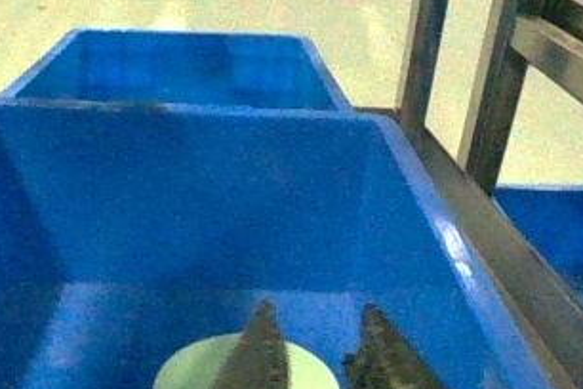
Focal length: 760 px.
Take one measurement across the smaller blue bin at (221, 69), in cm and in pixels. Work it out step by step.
Real size ~ 33.1 cm
Endpoints: (36, 64), (329, 73)
Size in the image = sqrt((329 - 36)**2 + (73 - 64)**2) = 293 px
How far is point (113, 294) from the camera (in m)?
0.673
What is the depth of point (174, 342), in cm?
61.4
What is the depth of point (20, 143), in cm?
64.0
